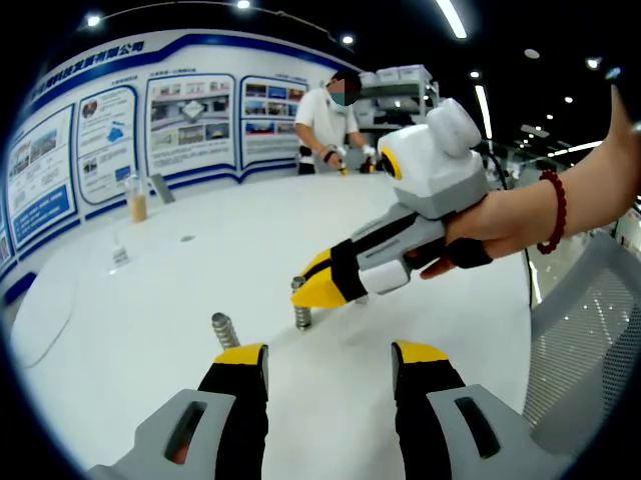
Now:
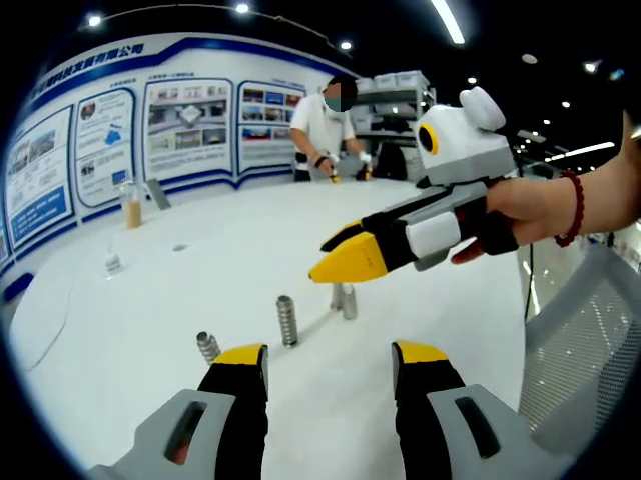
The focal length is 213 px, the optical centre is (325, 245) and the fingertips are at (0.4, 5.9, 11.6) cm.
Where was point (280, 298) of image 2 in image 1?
[295, 279]
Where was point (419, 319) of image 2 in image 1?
[421, 310]
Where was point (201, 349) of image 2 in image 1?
[216, 330]
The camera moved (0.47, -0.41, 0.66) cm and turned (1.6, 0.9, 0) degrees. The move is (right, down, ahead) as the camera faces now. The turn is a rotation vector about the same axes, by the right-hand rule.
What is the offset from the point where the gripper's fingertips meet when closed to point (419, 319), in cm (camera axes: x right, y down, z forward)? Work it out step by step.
Match in image 1: (421, 310)
Lens distortion: too large to triangulate
Estimated depth ~ 22.4 cm
Right of the camera ~ 11.1 cm
Down from the camera ~ 8.8 cm
From the fingertips = (right, down, depth) - fingertips = (11.1, 8.8, 22.4) - (0.4, 5.9, 11.6) = (10.7, 2.9, 10.8) cm
Is that point where the fingertips would close? no
